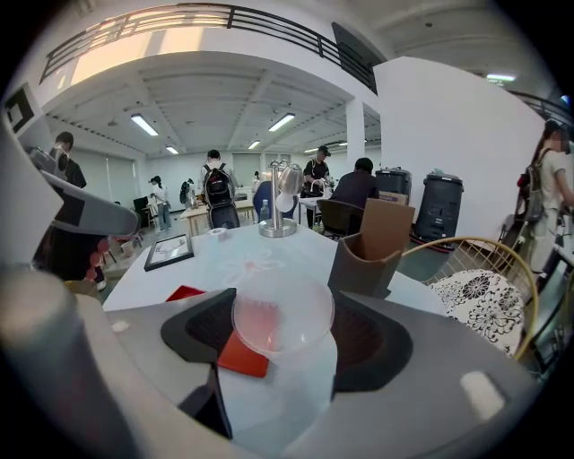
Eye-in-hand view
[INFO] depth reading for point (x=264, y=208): 1100 mm.
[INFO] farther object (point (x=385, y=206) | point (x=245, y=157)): Point (x=245, y=157).
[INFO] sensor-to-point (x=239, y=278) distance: 267 mm.
